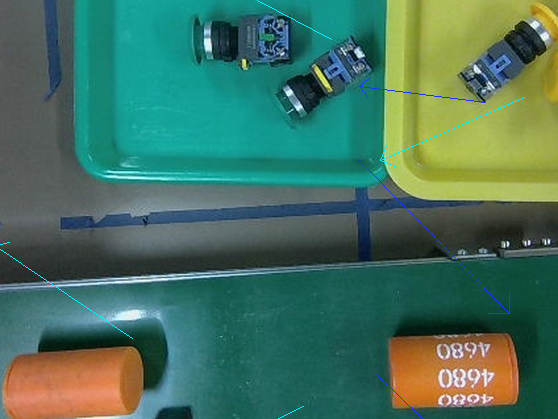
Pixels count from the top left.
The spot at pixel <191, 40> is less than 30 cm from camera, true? no
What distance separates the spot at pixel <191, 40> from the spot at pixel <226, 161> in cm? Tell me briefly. Roughly 10 cm.
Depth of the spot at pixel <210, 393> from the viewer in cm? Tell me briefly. The camera is 45 cm from the spot at pixel <210, 393>.
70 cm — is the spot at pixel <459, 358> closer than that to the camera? yes
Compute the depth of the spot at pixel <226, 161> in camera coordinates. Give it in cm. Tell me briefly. The camera is 50 cm from the spot at pixel <226, 161>.
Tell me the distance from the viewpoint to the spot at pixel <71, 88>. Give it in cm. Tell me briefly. Maybe 51 cm.
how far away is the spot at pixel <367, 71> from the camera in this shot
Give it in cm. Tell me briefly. It's roughly 45 cm from the lens.
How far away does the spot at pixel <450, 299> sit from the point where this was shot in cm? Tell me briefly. It's roughly 42 cm from the lens.
